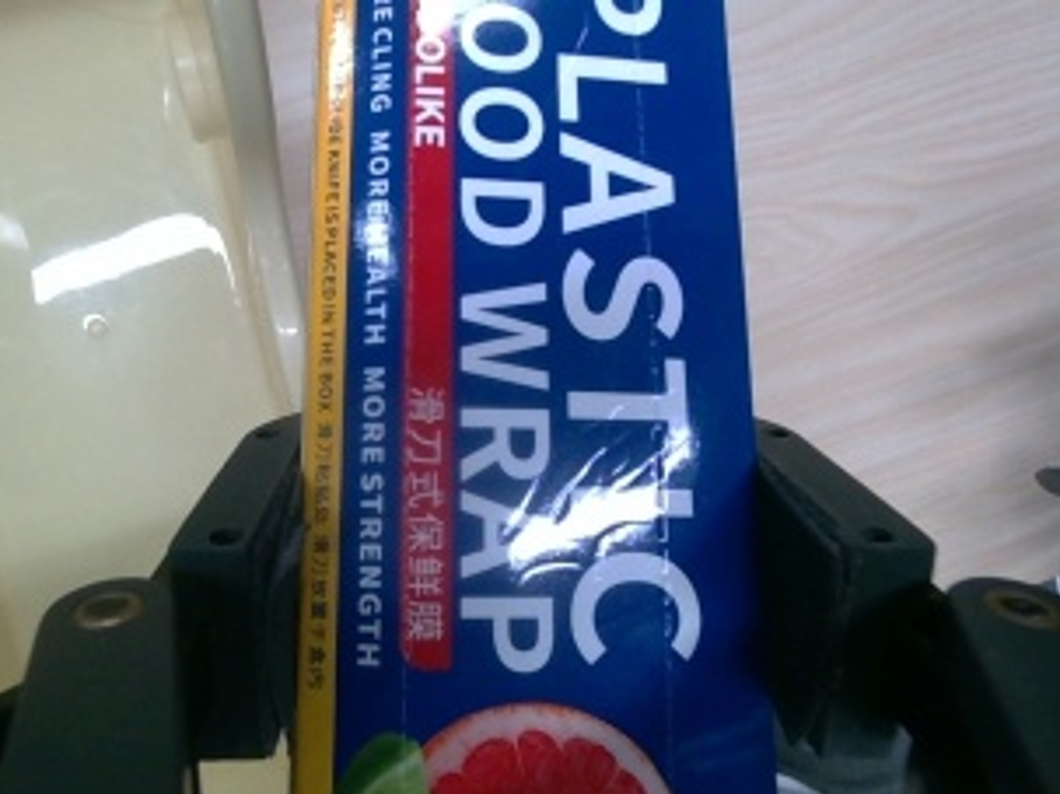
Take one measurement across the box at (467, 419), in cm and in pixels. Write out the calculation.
Actual span: about 5.4 cm
Opposite edges: (302, 419), (750, 419)
Span in the image = 750 - 302 = 448 px
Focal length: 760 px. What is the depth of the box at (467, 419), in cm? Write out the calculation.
Depth = focal length * actual span / span in the image = 760 * 5.4 / 448 = 9.2 cm
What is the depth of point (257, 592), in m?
0.073
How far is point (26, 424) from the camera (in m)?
0.332
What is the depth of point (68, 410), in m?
0.335
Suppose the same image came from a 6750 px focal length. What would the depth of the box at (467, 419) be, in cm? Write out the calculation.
Depth = focal length * actual span / span in the image = 6750 * 5.4 / 448 = 81.4 cm
